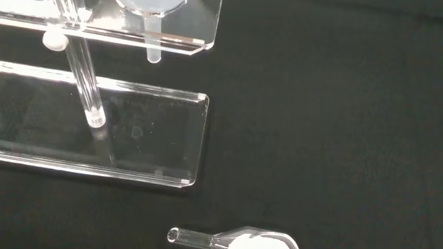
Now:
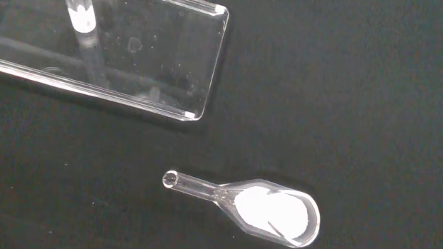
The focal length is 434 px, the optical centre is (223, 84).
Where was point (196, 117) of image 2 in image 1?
[190, 182]
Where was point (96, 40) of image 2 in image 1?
[106, 132]
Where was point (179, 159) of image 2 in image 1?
[180, 218]
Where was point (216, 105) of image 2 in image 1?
[206, 171]
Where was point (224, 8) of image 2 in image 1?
[205, 95]
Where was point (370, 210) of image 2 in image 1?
[344, 244]
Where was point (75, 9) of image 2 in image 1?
[90, 110]
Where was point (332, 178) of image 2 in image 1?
[309, 220]
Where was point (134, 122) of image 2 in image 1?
[141, 193]
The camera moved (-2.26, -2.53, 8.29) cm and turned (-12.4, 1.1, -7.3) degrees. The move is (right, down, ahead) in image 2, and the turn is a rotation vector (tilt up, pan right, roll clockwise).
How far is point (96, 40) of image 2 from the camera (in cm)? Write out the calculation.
Same point in image 1: (106, 132)
Lens distortion: small
Corrected for the turn = (106, 132) rotated by (12.4, -1.1, 7.3) degrees = (97, 22)
Parallax in y = 22 − 40 = -18 px
Pixels from centre = 22 − 84 = -62 px
Depth = (focal length × move down − pixels from centre × move ahead) ÷ parallax = (434 × (-2.53) − (-62) × 8.29) ÷ (-18) = (-1098.02 − (-513.98)) ÷ (-18) = -584.04 ÷ (-18) = 32.4 cm
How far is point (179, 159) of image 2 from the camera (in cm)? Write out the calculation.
Same point in image 1: (180, 218)
Lens distortion: small
Corrected for the turn = (180, 218) rotated by (12.4, -1.1, 7.3) degrees = (163, 114)
Parallax in y = 114 − 159 = -45 px
Pixels from centre = 114 − 84 = 30 px
Depth = (focal length × move down − pixels from centre × move ahead) ÷ parallax = (434 × (-2.53) − 30 × 8.29) ÷ (-45) = (-1098.02 − 248.7) ÷ (-45) = -1346.72 ÷ (-45) = 29.9 cm
